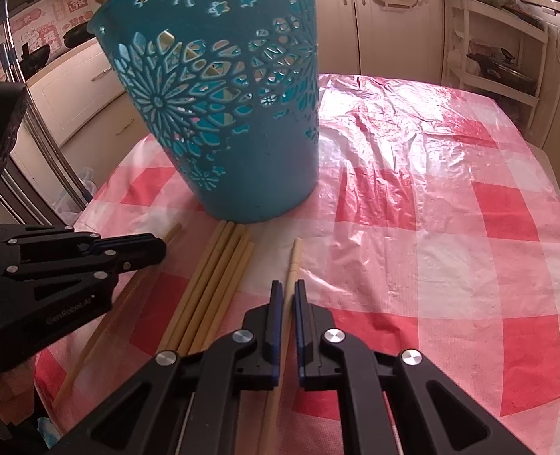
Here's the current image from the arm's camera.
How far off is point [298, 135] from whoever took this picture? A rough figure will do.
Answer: 13 cm
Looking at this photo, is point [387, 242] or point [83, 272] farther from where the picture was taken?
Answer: Point [387, 242]
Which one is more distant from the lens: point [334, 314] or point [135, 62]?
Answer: Point [334, 314]
